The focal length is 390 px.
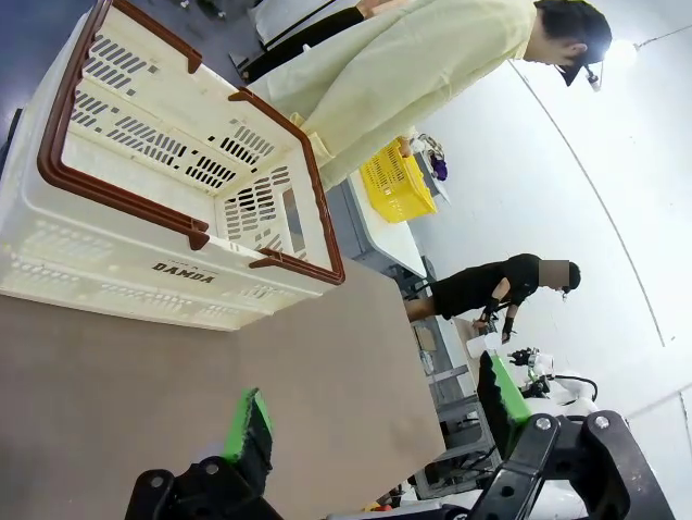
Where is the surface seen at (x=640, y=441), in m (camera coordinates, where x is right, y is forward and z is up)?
(2.906, 2.787, -1.766)

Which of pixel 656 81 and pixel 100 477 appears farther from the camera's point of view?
pixel 656 81

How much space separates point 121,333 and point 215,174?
311mm

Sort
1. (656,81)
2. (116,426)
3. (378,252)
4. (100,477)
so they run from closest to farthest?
(100,477)
(116,426)
(378,252)
(656,81)

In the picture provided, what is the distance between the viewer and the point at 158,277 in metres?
0.358

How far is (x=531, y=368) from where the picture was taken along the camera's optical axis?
2304mm

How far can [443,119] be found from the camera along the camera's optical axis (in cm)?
466.7

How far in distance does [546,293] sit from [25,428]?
4.157 meters

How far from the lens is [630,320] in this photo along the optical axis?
3133 mm

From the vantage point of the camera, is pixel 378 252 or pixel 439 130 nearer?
pixel 378 252

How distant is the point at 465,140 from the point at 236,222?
439.3 centimetres

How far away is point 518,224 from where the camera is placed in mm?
3966

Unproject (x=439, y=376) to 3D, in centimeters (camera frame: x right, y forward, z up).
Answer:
(64.5, 258.4, -80.4)

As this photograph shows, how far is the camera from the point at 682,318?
280.4cm

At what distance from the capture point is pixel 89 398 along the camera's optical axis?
0.333m

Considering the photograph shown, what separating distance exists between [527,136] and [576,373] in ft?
8.690

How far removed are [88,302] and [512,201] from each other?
14.143 ft

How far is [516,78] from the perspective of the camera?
420.8cm

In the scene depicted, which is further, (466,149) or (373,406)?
(466,149)

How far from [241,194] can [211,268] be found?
0.970 ft

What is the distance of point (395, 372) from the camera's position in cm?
101.9

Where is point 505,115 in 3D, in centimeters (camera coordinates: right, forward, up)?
(190.4, 422.6, 172.4)

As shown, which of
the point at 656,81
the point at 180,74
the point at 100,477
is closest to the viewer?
the point at 100,477
